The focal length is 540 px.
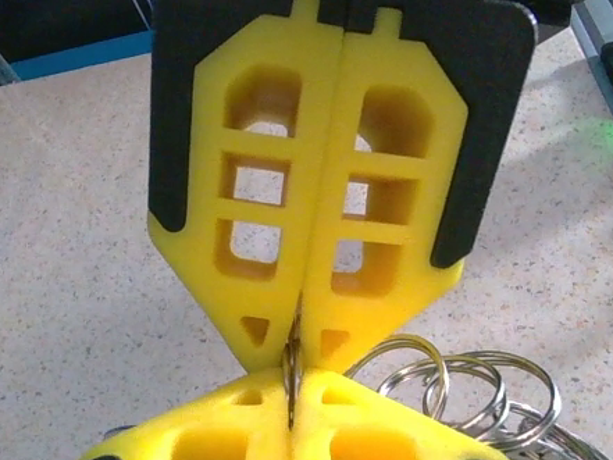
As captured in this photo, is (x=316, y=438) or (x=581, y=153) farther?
(x=581, y=153)

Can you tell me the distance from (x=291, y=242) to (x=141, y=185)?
461 mm

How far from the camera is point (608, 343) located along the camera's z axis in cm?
33.0

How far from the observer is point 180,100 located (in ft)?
0.251

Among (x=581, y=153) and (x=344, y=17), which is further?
(x=581, y=153)

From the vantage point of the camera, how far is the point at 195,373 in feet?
1.266

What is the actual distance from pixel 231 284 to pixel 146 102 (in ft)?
1.822

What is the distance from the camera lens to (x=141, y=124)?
572 millimetres

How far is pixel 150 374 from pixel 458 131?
0.363 meters

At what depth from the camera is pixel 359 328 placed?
0.299 ft

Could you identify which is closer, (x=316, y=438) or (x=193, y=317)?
(x=316, y=438)

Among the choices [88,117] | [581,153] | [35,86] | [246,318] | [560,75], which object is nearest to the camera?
[246,318]

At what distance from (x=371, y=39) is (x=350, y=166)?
0.018 metres

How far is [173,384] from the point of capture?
15.14 inches

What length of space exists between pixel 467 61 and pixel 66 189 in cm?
53.7

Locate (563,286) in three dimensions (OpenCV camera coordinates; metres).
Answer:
(0.165, 0.036, 0.356)

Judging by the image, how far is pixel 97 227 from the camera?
0.497 metres

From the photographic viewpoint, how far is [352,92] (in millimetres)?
76

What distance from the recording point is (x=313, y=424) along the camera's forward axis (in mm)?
73

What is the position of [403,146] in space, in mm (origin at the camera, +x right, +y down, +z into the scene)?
(16, -14, 88)

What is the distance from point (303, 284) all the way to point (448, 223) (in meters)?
0.025

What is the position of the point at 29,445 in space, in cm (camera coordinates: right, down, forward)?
(-19.8, 15.4, 38.3)

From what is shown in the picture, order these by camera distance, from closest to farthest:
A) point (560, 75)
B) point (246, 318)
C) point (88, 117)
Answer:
1. point (246, 318)
2. point (560, 75)
3. point (88, 117)
